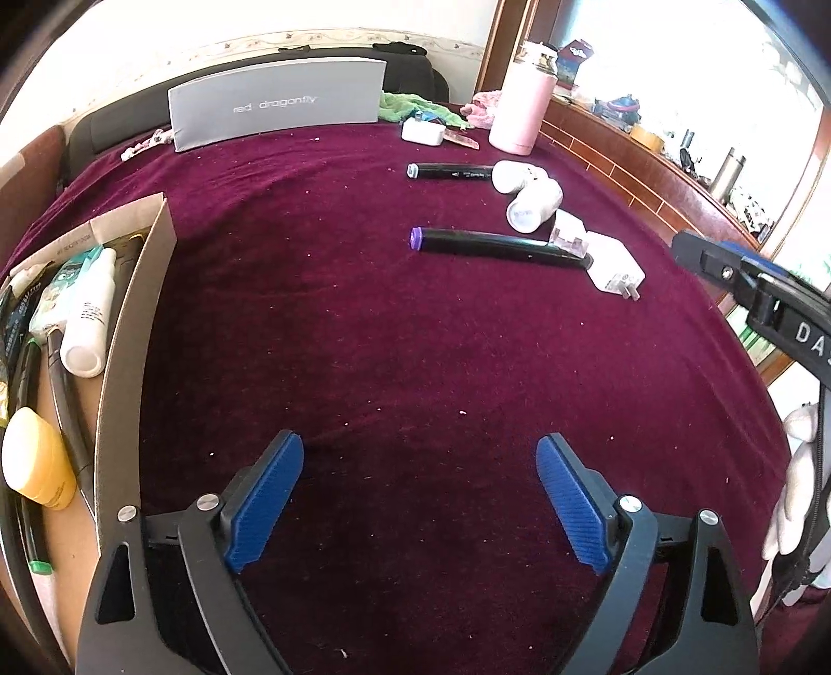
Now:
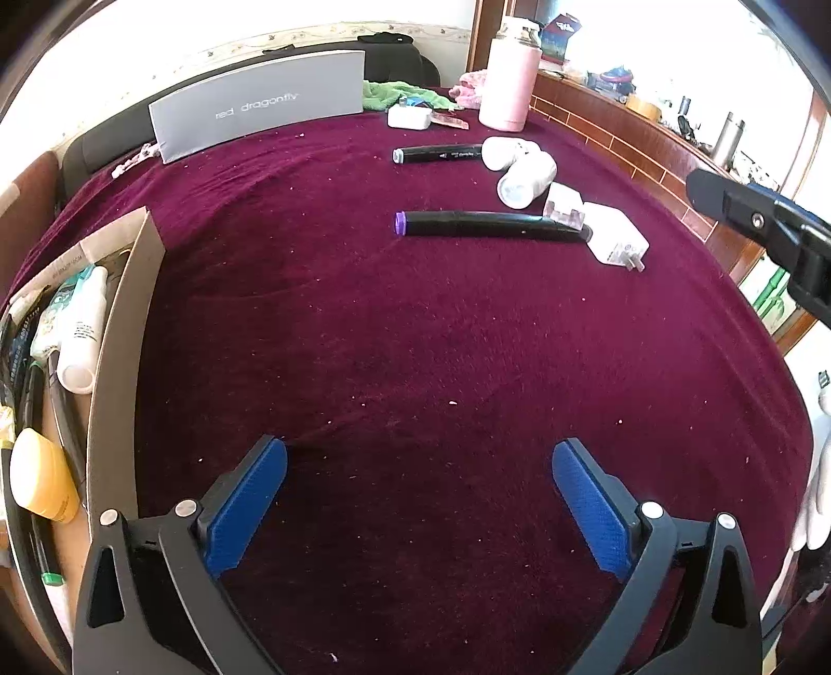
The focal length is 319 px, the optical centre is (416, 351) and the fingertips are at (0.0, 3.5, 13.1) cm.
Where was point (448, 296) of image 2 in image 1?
[459, 312]
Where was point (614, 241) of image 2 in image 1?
[613, 270]
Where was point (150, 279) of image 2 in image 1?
[162, 267]
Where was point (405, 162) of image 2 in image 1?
[419, 177]
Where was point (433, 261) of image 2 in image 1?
[446, 278]
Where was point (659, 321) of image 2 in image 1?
[650, 348]
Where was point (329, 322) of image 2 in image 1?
[346, 327]
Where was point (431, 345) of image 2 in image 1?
[443, 357]
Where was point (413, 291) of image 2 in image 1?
[426, 304]
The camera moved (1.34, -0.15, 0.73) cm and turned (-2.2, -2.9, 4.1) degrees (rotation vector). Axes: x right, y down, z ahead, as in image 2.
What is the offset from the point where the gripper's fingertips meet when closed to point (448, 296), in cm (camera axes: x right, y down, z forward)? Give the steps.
Same point in image 1: (459, 312)
Lens distortion: small
Corrected for the turn = (459, 312) rotated by (2.2, 2.9, -4.1) degrees = (472, 296)
Parallax in x = 472 − 448 = 24 px
Pixels from centre = 472 − 416 = 56 px
Depth = (focal length × move right − pixels from centre × move ahead) / parallax = (319 × 1.34 − 56 × 0.73) / 24 = (427.46 − 40.88) / 24 = 386.58 / 24 = 16.1 cm
Right of the camera = (x − centre x) × depth / focal length = (448 − 416) × 16.1 / 319 = 1.6 cm
Down from the camera = (y − centre y) × depth / focal length = (296 − 351) × 16.1 / 319 = -2.8 cm
Offset = (right, down, depth) − fingertips = (1.6, -2.8, 16.1) − (0.0, 3.5, 13.1) = (1.6, -6.3, 3.0) cm
Would closing now pinch that exact spot? no
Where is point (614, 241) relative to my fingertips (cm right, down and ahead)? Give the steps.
Same point in image 1: (613, 270)
Lens distortion: too large to triangulate
Estimated depth ≈ 17.6 cm
Right of the camera ≈ 13.4 cm
Down from the camera ≈ -7.5 cm
Offset = (right, down, depth) − fingertips = (13.4, -7.5, 17.6) − (0.0, 3.5, 13.1) = (13.4, -11.0, 4.5) cm
Would closing now pinch that exact spot? no
